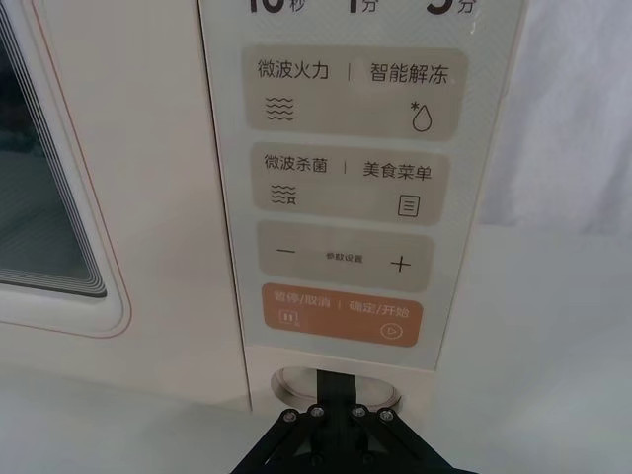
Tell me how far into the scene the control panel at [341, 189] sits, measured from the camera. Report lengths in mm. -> 117 mm
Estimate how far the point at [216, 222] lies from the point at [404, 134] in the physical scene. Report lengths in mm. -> 68 mm
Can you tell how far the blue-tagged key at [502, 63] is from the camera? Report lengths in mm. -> I don't see a blue-tagged key.
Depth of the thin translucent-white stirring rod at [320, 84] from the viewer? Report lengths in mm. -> I don't see any thin translucent-white stirring rod in this image.
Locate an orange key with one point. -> [341, 314]
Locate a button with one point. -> [294, 381]
